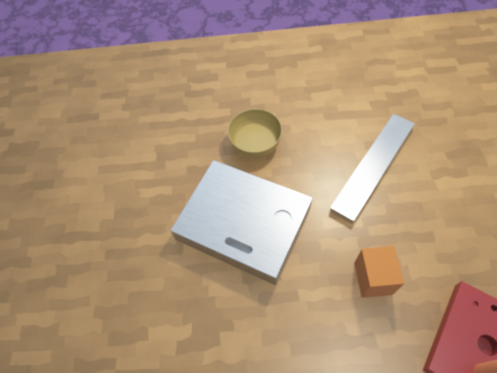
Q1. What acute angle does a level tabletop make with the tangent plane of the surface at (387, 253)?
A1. 0 degrees

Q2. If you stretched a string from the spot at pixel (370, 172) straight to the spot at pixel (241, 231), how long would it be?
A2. 192 millimetres

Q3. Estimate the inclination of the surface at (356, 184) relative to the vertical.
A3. 90 degrees

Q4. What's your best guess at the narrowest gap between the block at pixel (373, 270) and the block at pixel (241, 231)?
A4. 74 millimetres

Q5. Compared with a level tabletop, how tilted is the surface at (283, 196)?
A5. 0 degrees

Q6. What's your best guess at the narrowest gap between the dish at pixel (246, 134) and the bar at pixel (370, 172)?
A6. 106 millimetres

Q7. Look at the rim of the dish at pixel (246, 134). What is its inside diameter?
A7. 72 millimetres

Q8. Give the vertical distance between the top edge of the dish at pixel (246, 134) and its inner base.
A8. 23 millimetres

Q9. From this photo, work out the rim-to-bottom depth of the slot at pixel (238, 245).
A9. 14 millimetres

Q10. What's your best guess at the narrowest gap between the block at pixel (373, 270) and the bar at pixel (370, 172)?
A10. 50 millimetres

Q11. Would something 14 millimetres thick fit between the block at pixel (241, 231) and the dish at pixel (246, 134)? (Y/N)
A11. Y

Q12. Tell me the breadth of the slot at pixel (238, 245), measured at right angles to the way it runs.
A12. 10 millimetres

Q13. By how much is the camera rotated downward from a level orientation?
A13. 60 degrees

